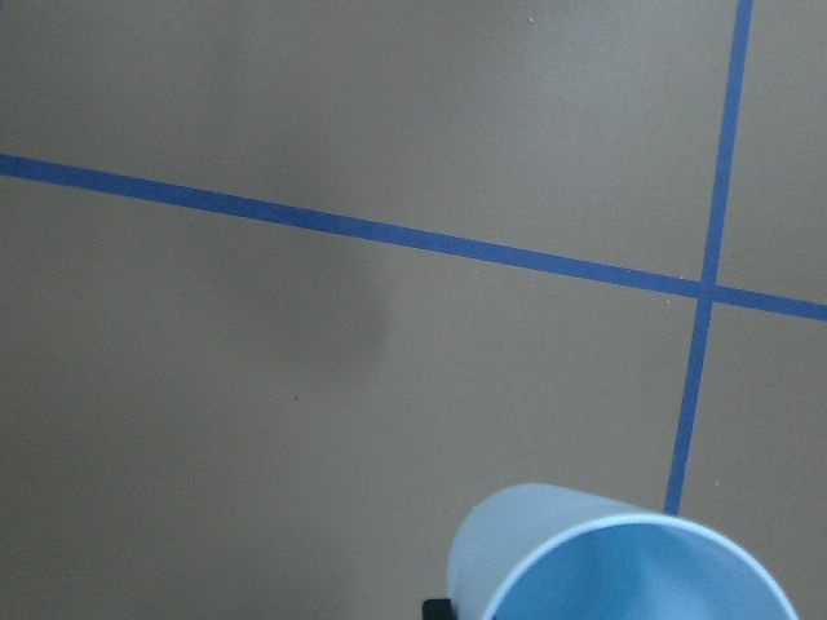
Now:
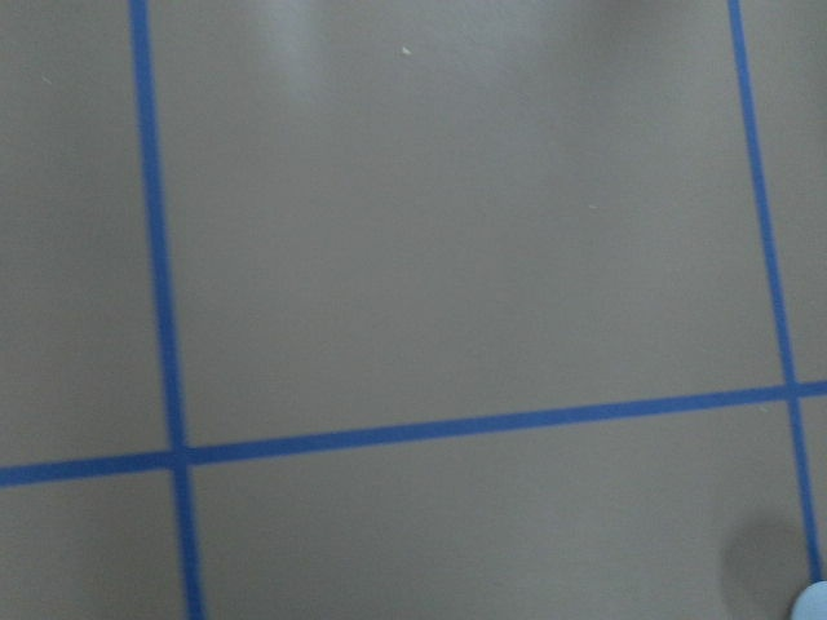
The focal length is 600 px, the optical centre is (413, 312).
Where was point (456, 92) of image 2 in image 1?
out of view
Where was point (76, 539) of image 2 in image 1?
out of view
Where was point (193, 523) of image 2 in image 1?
out of view
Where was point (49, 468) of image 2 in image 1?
out of view
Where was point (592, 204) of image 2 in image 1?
out of view
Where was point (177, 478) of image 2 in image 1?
out of view
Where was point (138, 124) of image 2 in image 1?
out of view
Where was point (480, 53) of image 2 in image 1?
out of view
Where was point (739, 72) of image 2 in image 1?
out of view
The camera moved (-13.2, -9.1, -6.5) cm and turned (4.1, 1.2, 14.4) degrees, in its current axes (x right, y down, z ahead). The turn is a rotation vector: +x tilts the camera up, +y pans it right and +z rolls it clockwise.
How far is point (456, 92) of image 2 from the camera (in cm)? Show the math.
Same point in image 1: out of view, so can't triangulate
Estimated depth ≈ 39.1 cm
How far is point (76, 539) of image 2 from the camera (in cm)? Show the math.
Same point in image 1: out of view, so can't triangulate
Estimated depth ≈ 32.9 cm
